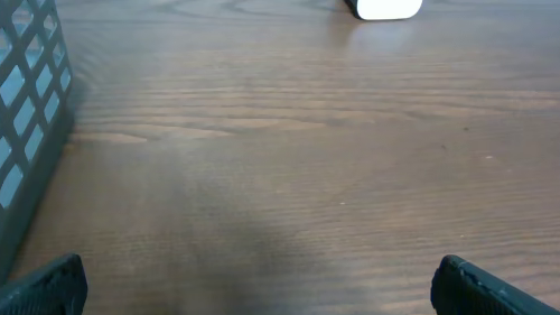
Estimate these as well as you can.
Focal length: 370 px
viewer distance to pixel (2, 248) (centimetres) = 19.9
true distance pixel (180, 227) to pixel (438, 53) (centimetres) = 35.3
which farther pixel (326, 258) or pixel (239, 176) = pixel (239, 176)
